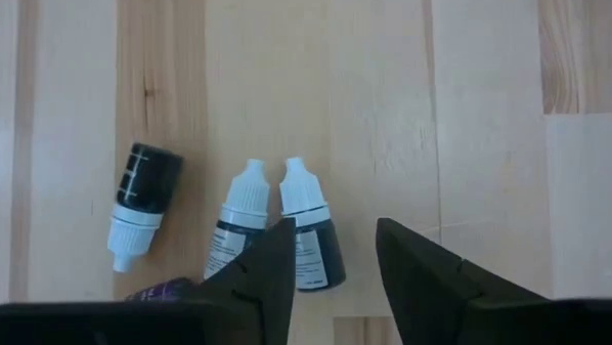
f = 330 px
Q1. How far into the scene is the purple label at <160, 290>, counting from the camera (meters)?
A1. About 0.128 meters.

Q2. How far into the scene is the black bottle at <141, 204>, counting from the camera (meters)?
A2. About 0.120 meters.

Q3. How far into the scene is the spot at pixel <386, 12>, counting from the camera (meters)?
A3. About 0.139 meters.

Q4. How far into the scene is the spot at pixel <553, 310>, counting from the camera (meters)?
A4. About 0.040 meters.

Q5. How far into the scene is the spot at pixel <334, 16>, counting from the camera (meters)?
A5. About 0.139 meters.

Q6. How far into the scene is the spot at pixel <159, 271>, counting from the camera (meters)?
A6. About 0.135 meters.

